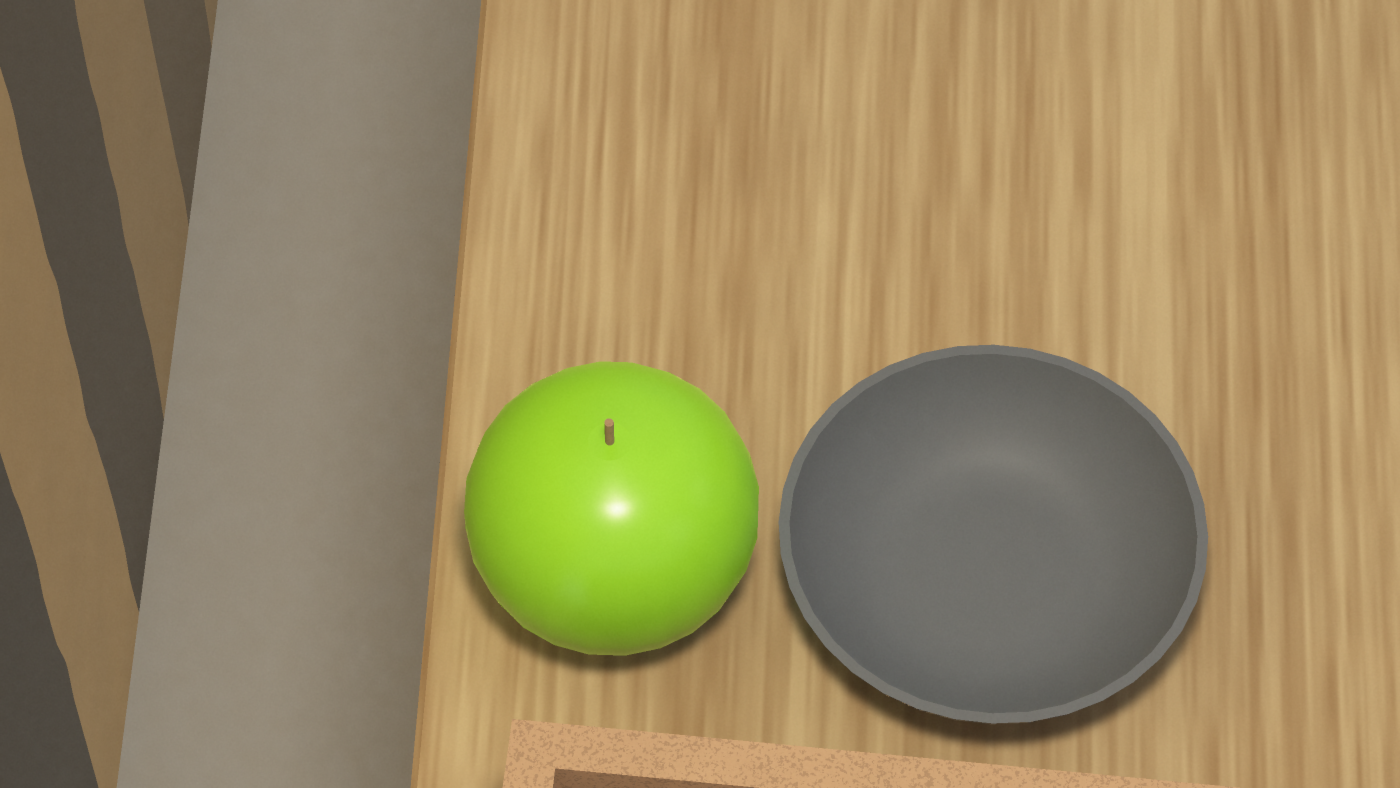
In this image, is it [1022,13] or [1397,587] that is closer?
[1397,587]

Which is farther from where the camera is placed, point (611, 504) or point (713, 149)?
point (713, 149)

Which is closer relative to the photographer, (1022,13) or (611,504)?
(611,504)

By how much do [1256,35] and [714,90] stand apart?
0.166 metres

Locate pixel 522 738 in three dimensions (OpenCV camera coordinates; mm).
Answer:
(-45, 88, 1060)

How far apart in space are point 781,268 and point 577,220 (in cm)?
6.2

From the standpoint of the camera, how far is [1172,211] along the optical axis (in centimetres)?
122.9

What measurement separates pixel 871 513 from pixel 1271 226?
0.157 m

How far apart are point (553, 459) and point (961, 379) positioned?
0.445ft

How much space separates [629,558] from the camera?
3.607ft

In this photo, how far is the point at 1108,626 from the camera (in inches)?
45.38

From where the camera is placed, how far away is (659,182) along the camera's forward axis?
123.4cm

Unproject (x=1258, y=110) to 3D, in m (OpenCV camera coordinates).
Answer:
(0.168, -0.085, 1.247)

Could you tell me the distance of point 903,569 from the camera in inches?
45.86

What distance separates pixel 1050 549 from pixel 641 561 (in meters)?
0.133

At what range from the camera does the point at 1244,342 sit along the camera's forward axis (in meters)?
1.207

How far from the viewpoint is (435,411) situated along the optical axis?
1.993 m

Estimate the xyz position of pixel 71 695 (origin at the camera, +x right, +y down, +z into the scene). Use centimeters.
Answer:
(-26.7, 12.8, 176.3)

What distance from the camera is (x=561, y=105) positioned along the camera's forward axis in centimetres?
124.8

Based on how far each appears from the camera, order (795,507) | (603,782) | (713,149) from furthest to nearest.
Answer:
(713,149) → (795,507) → (603,782)

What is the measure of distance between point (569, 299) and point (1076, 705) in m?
0.203

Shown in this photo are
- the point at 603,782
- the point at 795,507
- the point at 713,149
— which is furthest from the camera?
the point at 713,149

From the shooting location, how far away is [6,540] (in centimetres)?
160.1
